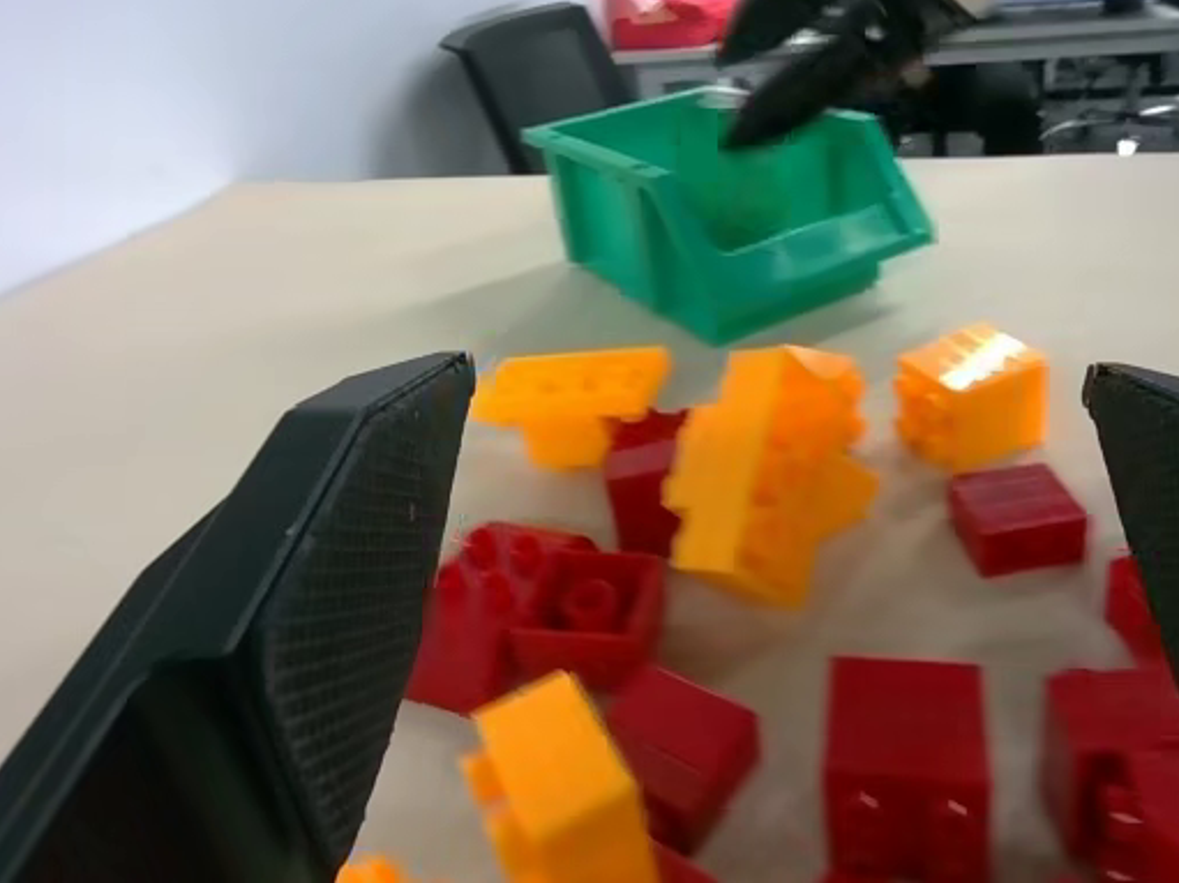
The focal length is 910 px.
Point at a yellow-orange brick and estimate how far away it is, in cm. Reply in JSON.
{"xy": [972, 388], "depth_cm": 31.2}
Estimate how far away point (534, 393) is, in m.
0.34
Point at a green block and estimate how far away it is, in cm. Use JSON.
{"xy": [792, 238], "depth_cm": 45.6}
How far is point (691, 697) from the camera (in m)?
0.22
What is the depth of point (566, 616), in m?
0.25
